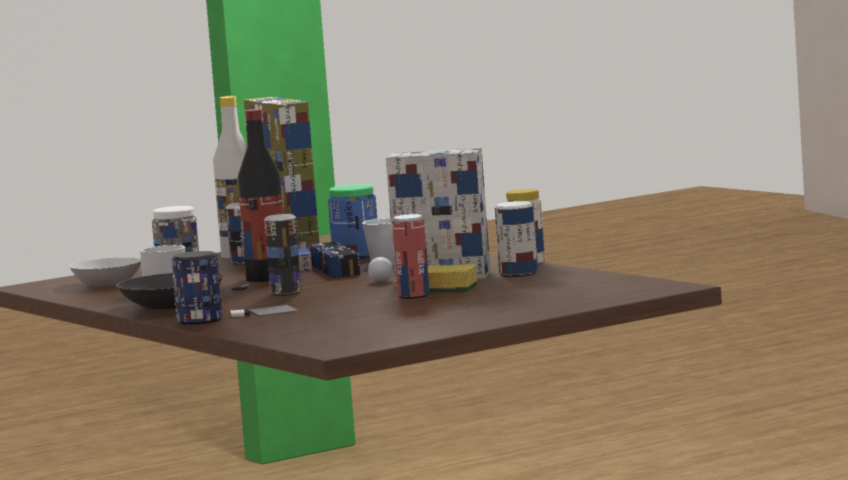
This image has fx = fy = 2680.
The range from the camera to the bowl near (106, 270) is 15.7 feet.
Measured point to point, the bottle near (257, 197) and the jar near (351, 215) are 0.8 feet apart.
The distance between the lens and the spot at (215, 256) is 14.2 feet.
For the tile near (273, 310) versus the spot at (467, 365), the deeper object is the spot at (467, 365).
